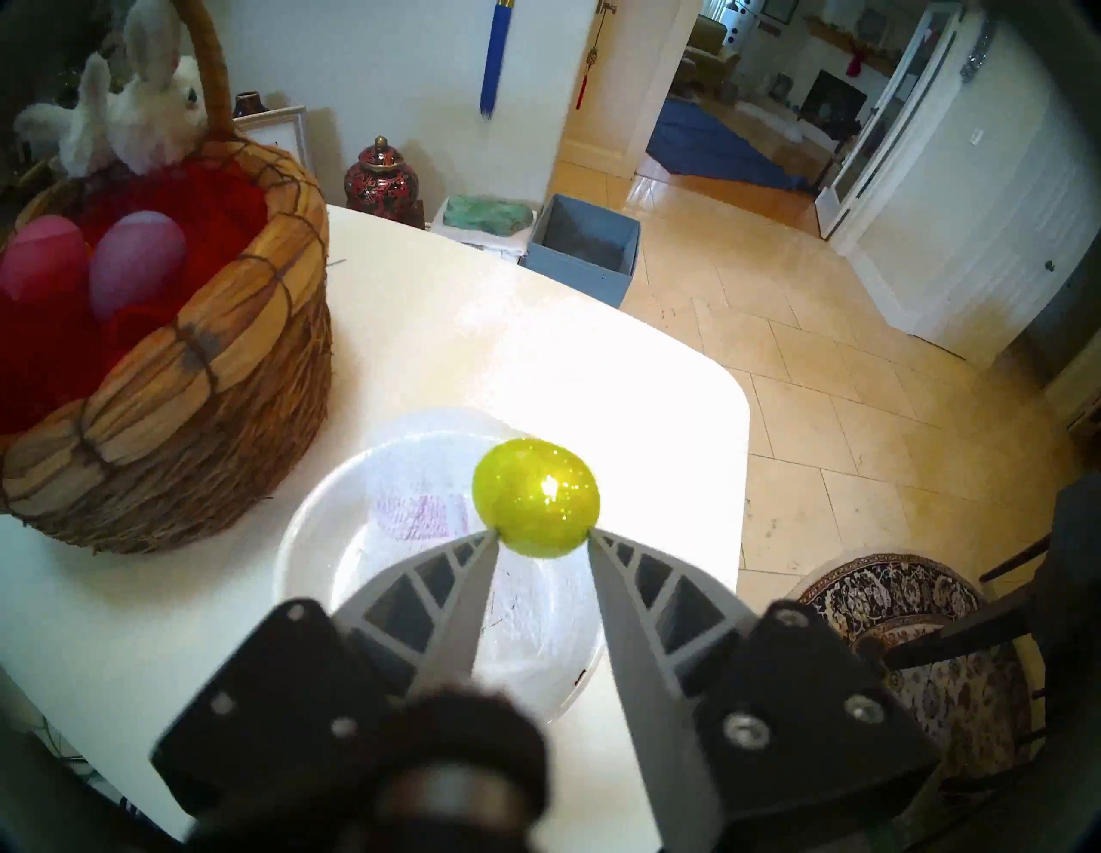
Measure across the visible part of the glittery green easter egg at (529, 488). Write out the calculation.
Actual size ≈ 3.7 cm
Endpoints: (491, 449), (583, 543)
Apparent size = √((583 - 491)² + (543 - 449)²) = 132 px
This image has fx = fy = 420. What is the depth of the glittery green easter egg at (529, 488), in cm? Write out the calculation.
Depth = focal length · actual size / apparent size = 420 · 3.7 / 132 = 11.8 cm
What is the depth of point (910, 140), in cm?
195.7
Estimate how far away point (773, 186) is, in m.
3.08
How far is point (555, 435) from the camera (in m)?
0.28
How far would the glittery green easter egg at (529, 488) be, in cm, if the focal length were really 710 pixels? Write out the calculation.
Depth = focal length · actual size / apparent size = 710 · 3.7 / 132 = 19.9 cm
